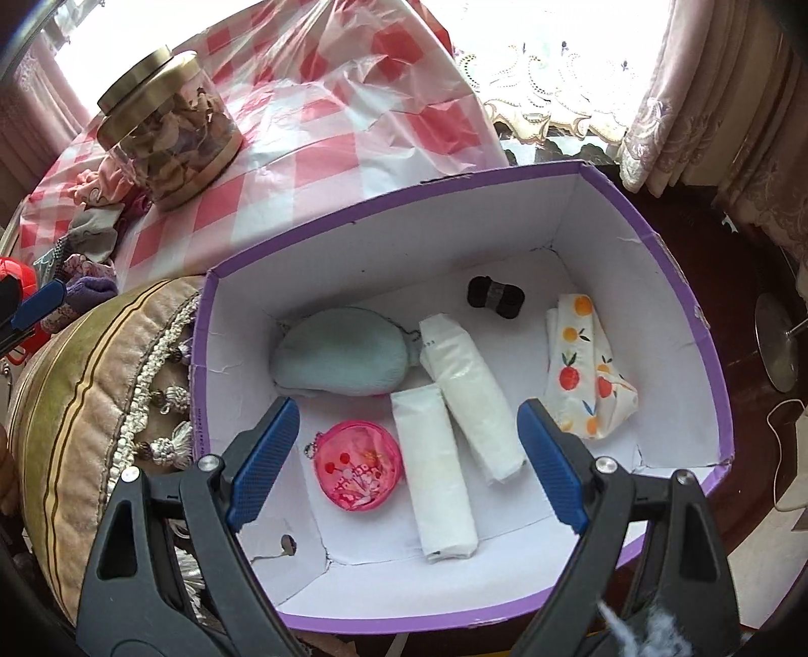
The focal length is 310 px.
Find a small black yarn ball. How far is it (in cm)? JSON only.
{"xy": [495, 296], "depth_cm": 24.9}
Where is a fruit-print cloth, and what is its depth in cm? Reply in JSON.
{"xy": [581, 364], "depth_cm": 22.0}
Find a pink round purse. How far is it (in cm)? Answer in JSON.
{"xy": [359, 468], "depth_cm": 21.2}
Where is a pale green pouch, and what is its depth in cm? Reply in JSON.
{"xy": [344, 354], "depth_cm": 23.4}
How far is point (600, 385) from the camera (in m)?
0.20
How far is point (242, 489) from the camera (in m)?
0.06
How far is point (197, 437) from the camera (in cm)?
14.2
